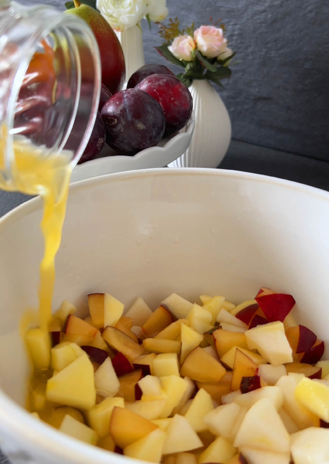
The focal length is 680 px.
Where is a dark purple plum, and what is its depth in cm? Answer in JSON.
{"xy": [133, 121], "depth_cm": 56.4}
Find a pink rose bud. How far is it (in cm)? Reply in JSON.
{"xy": [209, 41], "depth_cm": 66.3}
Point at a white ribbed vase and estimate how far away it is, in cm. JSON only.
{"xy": [207, 128], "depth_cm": 69.9}
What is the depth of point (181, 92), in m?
0.61
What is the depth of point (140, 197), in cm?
52.2
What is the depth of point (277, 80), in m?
0.75
